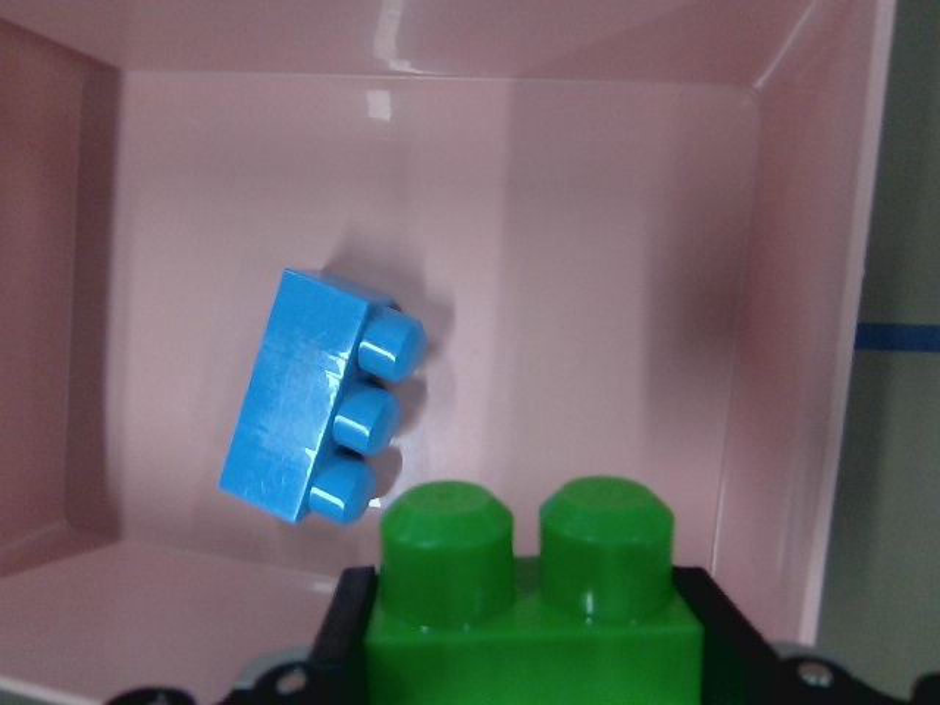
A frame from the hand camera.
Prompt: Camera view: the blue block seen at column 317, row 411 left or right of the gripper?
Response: Left

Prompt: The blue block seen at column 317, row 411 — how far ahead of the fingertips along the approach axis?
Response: 108 millimetres

